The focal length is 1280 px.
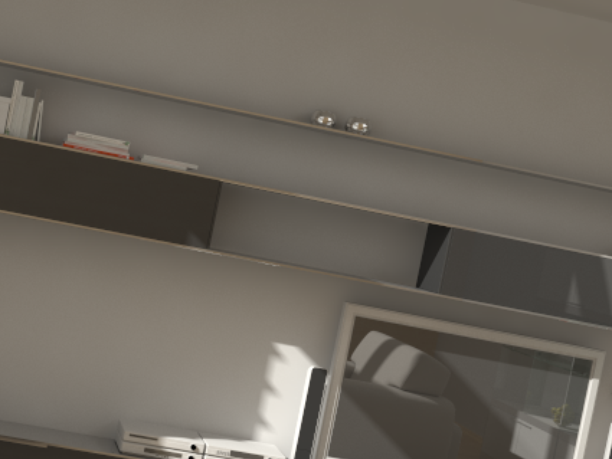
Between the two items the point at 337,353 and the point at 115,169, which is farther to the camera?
the point at 337,353

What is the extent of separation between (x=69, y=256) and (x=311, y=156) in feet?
3.76

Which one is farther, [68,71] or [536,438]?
[536,438]

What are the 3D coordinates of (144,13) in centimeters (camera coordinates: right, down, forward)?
(-69, -93, 544)

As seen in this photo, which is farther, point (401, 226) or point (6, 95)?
point (401, 226)

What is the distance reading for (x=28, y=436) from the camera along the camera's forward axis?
517cm

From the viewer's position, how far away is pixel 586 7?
5.70m

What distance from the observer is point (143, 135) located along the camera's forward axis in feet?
17.9

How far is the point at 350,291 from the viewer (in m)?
5.72

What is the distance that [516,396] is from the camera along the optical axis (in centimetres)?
583

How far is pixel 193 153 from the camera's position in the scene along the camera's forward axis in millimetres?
5520

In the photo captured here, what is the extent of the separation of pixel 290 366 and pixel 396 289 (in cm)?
59

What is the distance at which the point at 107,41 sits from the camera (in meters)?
5.41

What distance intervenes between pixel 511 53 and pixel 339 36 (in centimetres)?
79

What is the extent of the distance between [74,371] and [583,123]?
8.35 feet

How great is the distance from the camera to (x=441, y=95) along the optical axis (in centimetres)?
577

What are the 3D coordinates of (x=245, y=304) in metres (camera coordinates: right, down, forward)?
(-0.27, 0.33, 5.61)

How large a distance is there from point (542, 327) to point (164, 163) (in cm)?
193

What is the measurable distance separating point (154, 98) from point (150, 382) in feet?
4.04

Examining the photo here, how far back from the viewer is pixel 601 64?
593 centimetres

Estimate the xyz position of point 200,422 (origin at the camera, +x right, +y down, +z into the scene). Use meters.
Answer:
(-0.46, 0.85, 5.59)
